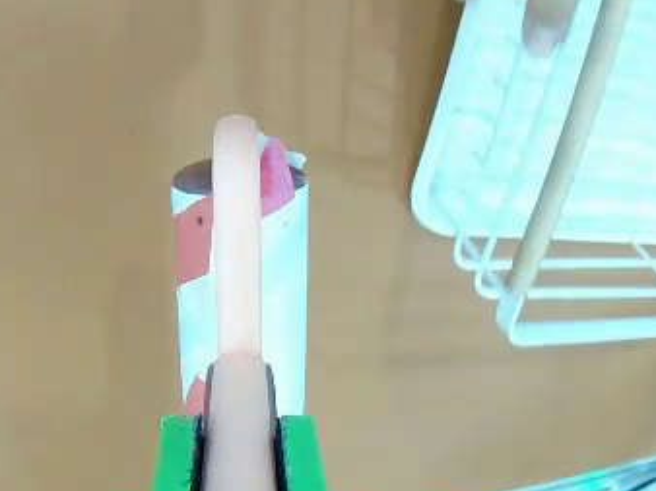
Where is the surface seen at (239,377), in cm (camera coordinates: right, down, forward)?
(-1.9, 2.8, 14.9)

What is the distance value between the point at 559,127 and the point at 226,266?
0.385 metres

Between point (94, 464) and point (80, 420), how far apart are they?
0.140 ft

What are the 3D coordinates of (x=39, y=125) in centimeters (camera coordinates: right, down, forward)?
(-15.8, -6.8, 36.4)

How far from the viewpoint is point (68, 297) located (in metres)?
0.412

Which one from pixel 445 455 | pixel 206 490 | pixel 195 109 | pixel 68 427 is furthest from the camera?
pixel 445 455

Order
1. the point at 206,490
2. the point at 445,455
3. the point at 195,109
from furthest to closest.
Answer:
the point at 445,455 > the point at 195,109 > the point at 206,490

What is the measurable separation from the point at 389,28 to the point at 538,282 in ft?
0.806

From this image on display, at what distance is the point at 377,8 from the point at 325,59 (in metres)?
0.045

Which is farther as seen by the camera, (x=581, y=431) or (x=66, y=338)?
(x=581, y=431)

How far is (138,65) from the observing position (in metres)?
0.372

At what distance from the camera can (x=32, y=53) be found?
1.138 feet

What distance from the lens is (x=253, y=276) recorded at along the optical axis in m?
0.158

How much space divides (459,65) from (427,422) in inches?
11.48

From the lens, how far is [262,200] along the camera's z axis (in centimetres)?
17.1

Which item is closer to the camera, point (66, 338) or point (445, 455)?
point (66, 338)

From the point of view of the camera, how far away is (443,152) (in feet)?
1.516

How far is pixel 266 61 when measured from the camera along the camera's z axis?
0.399 m

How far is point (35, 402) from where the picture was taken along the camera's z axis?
0.433 metres

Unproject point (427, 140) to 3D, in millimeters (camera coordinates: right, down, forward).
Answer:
(66, -69, 458)

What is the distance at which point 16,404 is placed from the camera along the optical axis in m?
0.428

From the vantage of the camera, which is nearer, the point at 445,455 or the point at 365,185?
the point at 365,185

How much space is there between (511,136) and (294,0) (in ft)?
0.592
